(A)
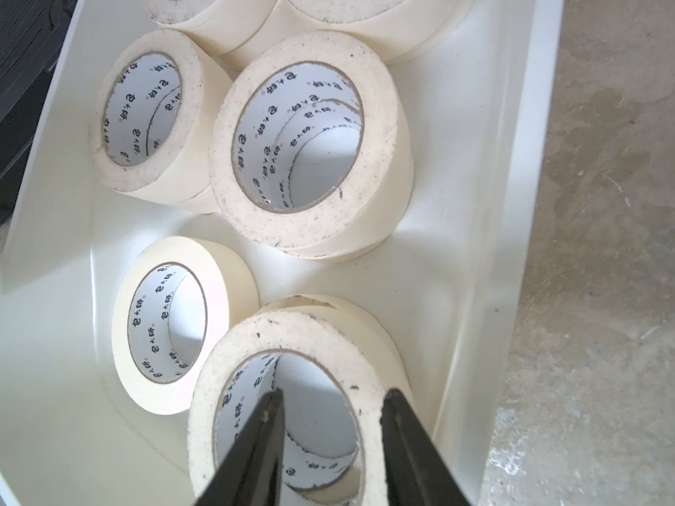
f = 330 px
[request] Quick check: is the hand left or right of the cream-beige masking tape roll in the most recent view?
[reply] Right.
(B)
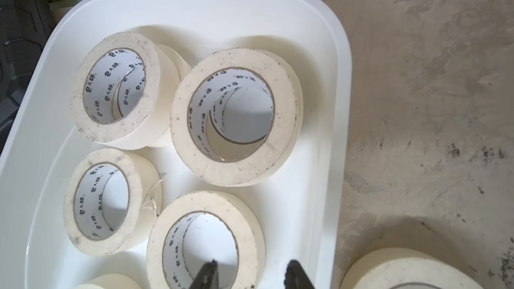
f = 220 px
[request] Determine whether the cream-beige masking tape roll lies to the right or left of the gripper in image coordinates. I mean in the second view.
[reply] Right.
